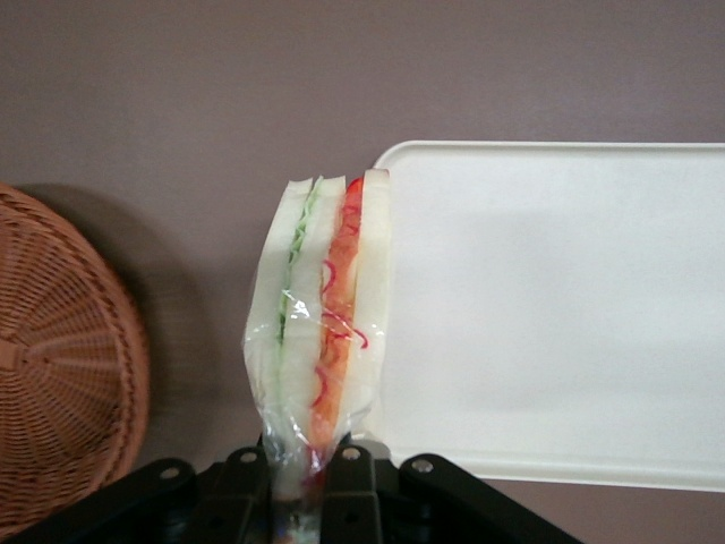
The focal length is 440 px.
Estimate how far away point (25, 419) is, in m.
0.386
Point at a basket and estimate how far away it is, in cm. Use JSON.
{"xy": [62, 363], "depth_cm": 37.3}
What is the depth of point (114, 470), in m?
0.336
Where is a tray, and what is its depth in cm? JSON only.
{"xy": [555, 307], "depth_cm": 34.1}
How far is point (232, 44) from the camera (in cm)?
33.4
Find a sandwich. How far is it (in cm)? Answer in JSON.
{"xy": [323, 307], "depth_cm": 13.9}
